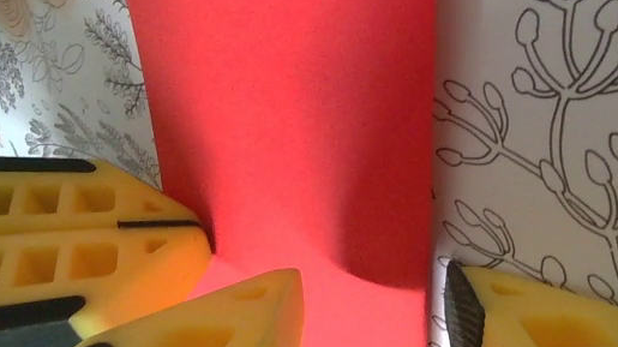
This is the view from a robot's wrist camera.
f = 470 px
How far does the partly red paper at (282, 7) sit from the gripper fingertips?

Approx. 0.059 metres

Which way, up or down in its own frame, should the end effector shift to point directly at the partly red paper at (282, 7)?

Up

